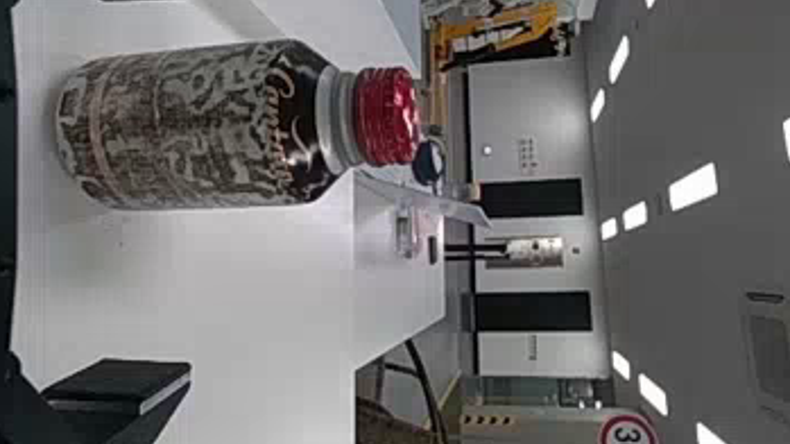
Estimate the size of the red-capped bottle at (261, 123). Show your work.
Real span ≈ 13.3 cm
Opposite edges: (57, 133), (416, 116)
Span in the image = √((416 − 57)² + (133 − 116)²) = 359 px
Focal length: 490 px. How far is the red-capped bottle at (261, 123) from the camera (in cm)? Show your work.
Distance from the camera = focal length × real span / span in the image = 490 × 13.3 / 359 = 18.2 cm
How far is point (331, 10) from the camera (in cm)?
35.2
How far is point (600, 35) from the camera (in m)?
8.207
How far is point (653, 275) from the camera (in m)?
5.964
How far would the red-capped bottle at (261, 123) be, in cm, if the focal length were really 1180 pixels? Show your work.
Distance from the camera = focal length × real span / span in the image = 1180 × 13.3 / 359 = 43.7 cm
